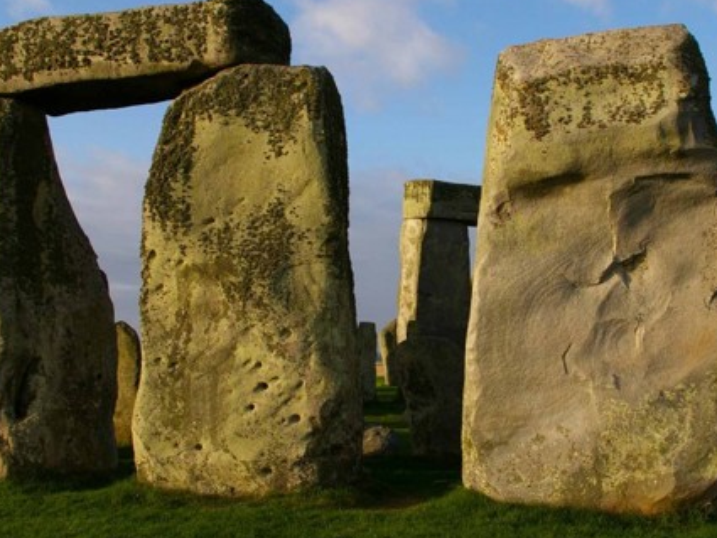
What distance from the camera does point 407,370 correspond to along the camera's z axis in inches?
406

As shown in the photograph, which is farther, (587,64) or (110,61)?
(110,61)

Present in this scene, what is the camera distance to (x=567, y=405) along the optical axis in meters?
6.93

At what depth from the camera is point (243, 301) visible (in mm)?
8086

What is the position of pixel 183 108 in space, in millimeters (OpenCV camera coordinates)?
(-1317, -1208, 8547)

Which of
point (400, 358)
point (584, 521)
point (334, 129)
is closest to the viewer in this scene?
point (584, 521)

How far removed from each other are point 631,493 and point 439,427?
367 cm

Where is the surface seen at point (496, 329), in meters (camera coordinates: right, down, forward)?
(0.87, 0.38, 7.07)

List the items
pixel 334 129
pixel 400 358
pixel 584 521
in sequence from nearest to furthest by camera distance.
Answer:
pixel 584 521
pixel 334 129
pixel 400 358

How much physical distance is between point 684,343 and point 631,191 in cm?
100

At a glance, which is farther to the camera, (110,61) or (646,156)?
(110,61)

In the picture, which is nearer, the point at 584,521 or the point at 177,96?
the point at 584,521

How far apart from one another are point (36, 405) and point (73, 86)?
251 cm

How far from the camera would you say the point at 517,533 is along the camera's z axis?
6430 millimetres

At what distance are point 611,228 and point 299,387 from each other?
2.42m

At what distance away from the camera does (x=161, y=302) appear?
843cm

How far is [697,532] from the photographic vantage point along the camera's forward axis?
6414 mm

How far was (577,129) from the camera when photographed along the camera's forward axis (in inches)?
276

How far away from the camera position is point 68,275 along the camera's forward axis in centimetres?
929

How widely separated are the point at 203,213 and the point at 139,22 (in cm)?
159

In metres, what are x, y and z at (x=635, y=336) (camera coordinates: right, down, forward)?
(1.72, 0.42, 6.95)

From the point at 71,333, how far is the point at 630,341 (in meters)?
4.55

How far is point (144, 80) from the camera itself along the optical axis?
8762 mm
